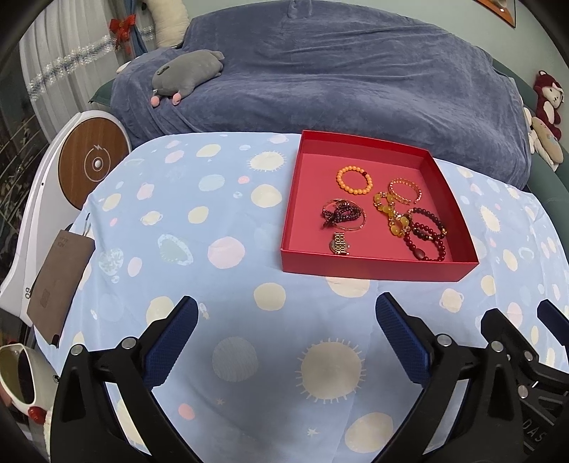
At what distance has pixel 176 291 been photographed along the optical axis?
0.23 metres

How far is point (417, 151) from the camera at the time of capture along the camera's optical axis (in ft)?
1.08

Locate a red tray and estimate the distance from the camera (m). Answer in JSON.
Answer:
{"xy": [377, 265], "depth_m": 0.208}

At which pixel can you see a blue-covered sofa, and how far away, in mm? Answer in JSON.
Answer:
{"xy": [338, 82], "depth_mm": 799}

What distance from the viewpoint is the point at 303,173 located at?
1.148ft

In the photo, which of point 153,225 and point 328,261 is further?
point 153,225

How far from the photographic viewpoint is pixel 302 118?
0.75 meters

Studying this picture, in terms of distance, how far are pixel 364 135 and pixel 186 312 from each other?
852 mm

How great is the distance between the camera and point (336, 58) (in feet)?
2.76

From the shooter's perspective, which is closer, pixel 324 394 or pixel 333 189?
pixel 324 394

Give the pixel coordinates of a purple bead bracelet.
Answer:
[341,216]

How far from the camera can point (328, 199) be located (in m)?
0.31

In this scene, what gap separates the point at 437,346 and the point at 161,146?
0.59 meters

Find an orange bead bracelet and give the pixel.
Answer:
(354, 181)

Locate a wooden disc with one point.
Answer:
(94, 162)

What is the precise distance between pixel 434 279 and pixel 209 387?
28.2cm

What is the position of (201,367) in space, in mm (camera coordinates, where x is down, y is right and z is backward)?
(139, -86, -181)

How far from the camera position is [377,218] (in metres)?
0.29

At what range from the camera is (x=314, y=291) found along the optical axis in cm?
23.2

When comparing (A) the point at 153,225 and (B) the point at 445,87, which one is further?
(B) the point at 445,87

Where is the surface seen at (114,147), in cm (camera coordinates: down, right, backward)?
(-41.2, -84.2, -77.9)

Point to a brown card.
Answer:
(59, 281)

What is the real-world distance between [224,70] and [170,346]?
1.39 metres
